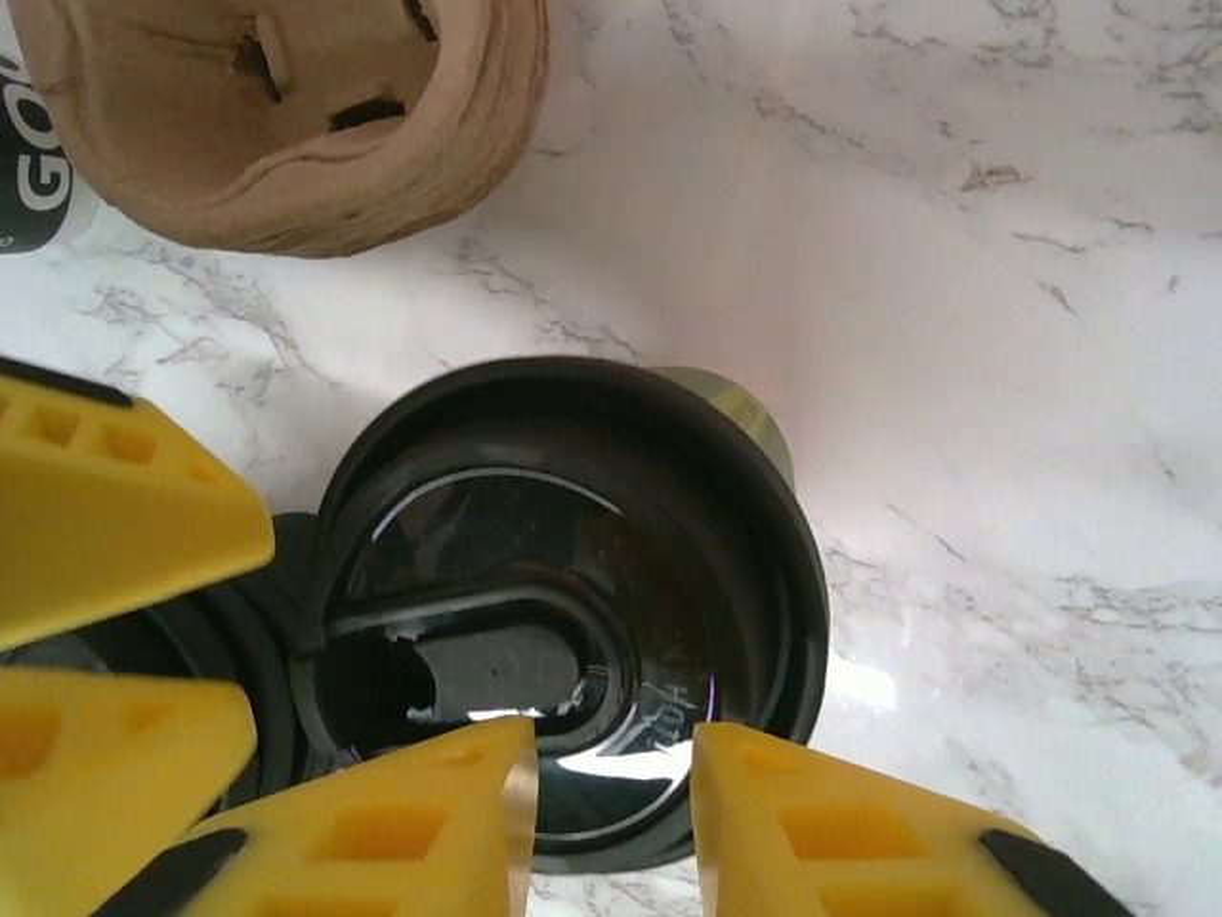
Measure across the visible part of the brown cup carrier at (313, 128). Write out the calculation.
True span: about 10.6 cm
Opposite edges: (52, 128), (531, 128)
Apparent span = 531 - 52 = 479 px
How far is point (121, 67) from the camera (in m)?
0.168
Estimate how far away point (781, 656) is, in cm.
11.4
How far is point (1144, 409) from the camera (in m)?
0.185
